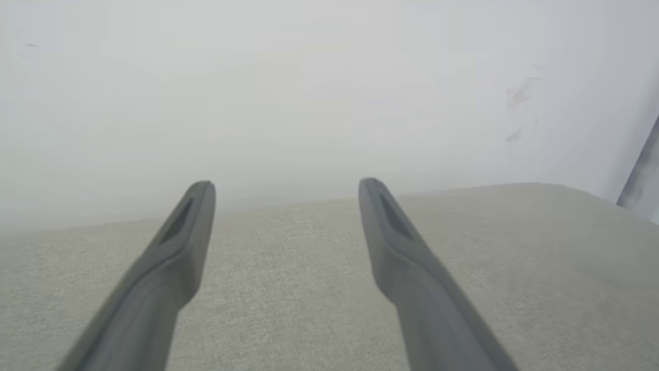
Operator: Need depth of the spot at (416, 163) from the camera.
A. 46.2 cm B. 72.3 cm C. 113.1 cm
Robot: B.
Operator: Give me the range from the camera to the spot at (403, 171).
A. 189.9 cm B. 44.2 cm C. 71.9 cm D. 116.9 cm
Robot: C.
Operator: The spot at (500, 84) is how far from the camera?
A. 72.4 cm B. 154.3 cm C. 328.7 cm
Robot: A.
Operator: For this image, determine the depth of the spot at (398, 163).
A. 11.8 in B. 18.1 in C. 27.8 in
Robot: C.
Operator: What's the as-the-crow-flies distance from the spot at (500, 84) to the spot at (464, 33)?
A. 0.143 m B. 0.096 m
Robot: A.
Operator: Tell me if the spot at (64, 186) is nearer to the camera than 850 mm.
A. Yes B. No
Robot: A.
